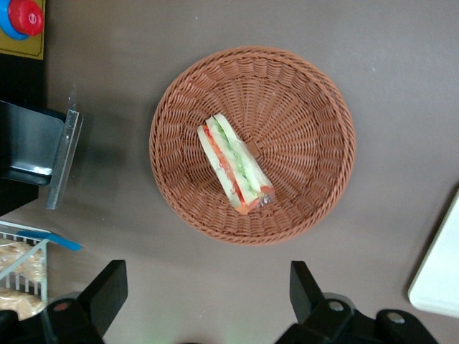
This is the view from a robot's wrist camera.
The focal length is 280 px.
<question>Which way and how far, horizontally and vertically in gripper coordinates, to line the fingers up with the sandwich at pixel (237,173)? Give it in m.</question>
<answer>The in-plane displacement from the gripper axis to the sandwich at pixel (237,173) amounts to 0.020 m to the right and 0.023 m up.</answer>
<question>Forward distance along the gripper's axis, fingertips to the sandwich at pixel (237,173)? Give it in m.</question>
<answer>The gripper's remaining advance to be level with the sandwich at pixel (237,173) is 0.201 m.</answer>
